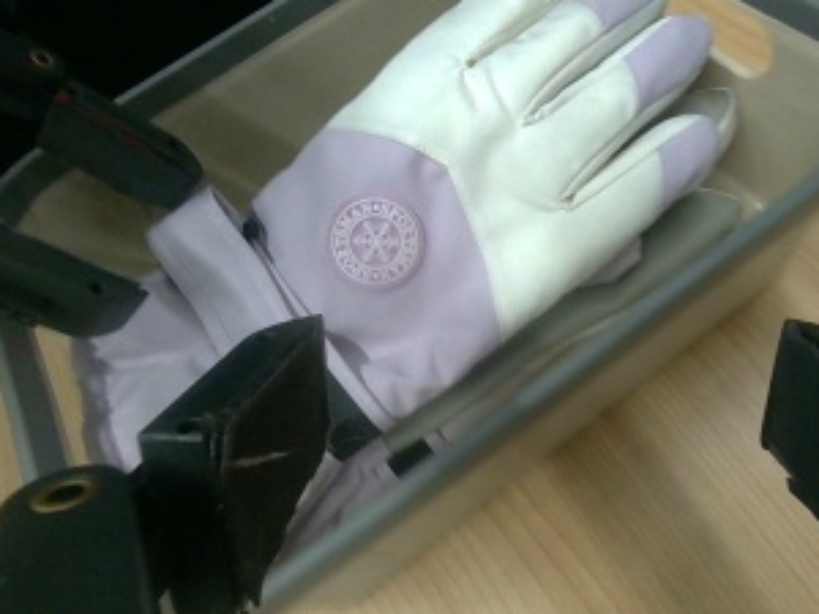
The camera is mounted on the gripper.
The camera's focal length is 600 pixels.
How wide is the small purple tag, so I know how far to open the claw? Somewhere near 2.8 cm.
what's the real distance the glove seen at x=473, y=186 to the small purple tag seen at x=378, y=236 That's roughly 3.4 cm.
